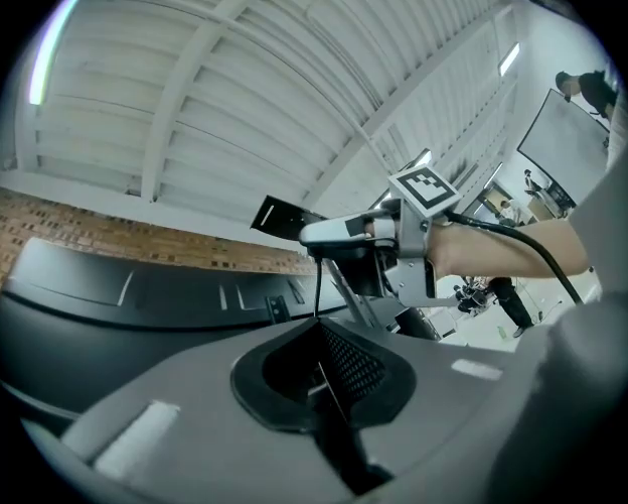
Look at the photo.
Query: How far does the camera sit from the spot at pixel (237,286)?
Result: 26.0 cm
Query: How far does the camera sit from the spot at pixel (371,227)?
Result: 14.8 cm
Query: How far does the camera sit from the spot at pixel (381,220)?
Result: 14.8 cm
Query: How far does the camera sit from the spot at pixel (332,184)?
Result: 144.5 cm
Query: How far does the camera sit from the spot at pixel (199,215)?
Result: 115.9 cm
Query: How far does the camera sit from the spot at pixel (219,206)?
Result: 130.6 cm
